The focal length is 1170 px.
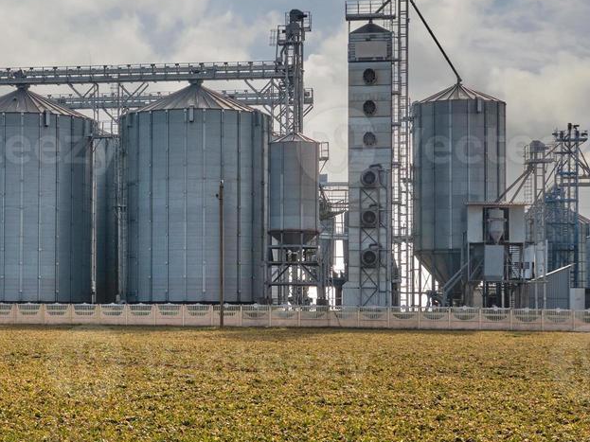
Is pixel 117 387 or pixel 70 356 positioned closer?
pixel 117 387

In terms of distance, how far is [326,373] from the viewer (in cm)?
3272

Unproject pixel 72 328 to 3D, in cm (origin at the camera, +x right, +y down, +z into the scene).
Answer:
(-1187, 581, 6202)

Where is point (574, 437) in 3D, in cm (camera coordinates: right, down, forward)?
(455, 356, 2018)

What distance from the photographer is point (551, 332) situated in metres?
66.1

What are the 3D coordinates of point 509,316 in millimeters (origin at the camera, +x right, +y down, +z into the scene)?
(12073, 5438, 69209)

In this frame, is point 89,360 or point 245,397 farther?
point 89,360

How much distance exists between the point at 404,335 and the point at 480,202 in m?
24.8

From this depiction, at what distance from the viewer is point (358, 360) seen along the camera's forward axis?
38.6 meters

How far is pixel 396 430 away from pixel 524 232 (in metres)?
61.1

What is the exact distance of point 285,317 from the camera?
68.0 metres

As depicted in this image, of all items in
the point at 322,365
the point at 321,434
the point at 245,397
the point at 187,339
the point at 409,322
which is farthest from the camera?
the point at 409,322

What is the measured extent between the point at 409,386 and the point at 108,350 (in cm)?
1524

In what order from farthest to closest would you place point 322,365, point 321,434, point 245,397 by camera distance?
point 322,365, point 245,397, point 321,434

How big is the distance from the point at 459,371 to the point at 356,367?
9.71 feet

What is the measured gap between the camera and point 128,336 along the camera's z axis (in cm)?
5320

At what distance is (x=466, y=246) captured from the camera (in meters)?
81.3

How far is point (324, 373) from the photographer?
107 ft

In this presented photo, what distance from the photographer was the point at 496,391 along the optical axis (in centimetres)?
2900

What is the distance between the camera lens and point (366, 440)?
19.1m

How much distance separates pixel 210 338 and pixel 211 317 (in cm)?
1703

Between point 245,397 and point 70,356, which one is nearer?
point 245,397

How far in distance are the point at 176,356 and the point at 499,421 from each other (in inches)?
719
